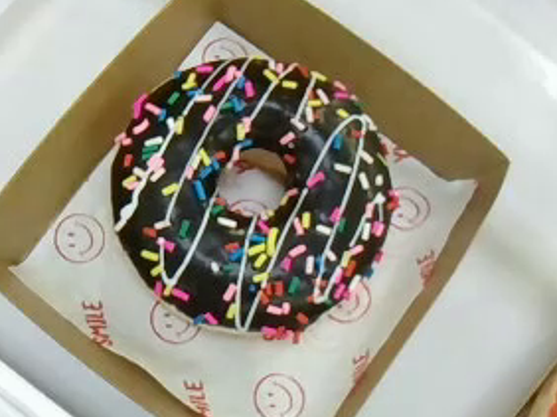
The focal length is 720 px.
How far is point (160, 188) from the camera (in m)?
0.215
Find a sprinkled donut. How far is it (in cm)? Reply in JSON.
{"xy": [241, 271], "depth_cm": 21.4}
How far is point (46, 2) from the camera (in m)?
0.247
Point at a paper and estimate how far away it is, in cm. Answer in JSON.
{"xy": [269, 394], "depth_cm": 23.0}
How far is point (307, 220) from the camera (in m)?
0.218
